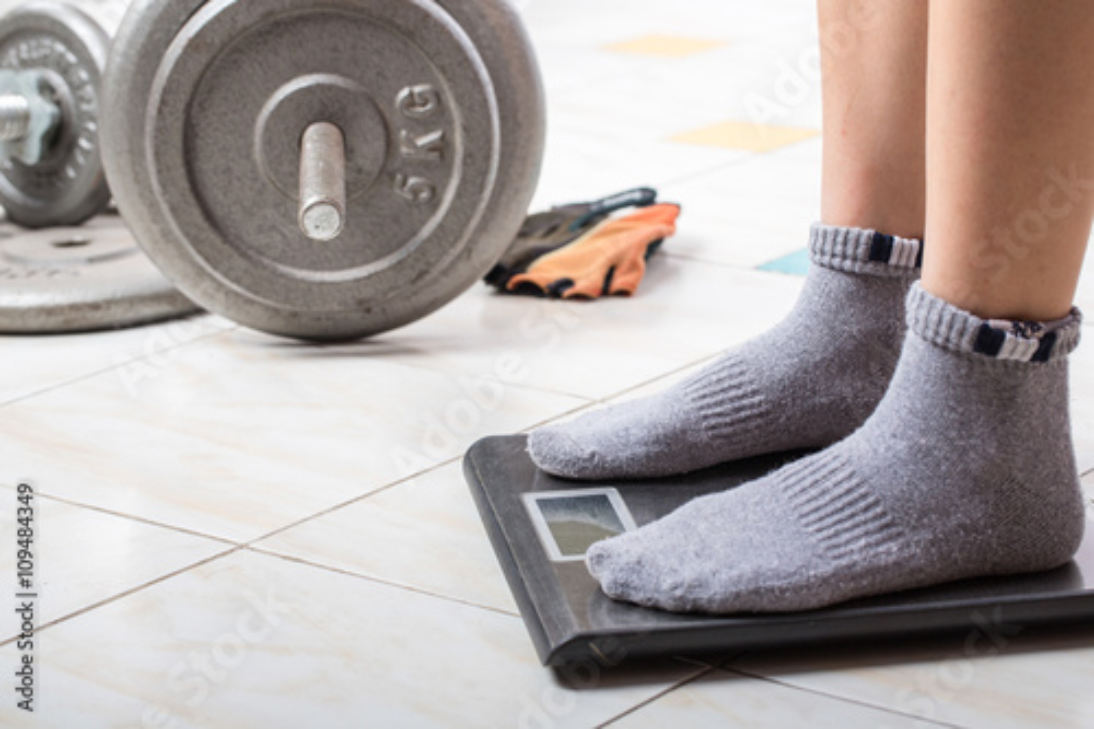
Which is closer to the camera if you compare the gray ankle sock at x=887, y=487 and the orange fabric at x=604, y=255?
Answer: The gray ankle sock.
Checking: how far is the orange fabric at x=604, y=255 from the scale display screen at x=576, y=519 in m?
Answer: 0.533 m.
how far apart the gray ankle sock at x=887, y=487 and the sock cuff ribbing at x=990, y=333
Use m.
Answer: 0.090 m.
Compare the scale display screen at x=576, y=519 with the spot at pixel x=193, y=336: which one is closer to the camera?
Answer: The scale display screen at x=576, y=519.
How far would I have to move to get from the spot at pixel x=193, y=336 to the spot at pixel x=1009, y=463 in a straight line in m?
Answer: 0.656 m.
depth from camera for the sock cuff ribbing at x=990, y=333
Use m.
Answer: 1.018 m.
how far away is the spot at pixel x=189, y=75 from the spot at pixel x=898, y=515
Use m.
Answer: 0.558 m.
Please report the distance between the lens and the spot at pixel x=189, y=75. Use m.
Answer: 1.373 m.
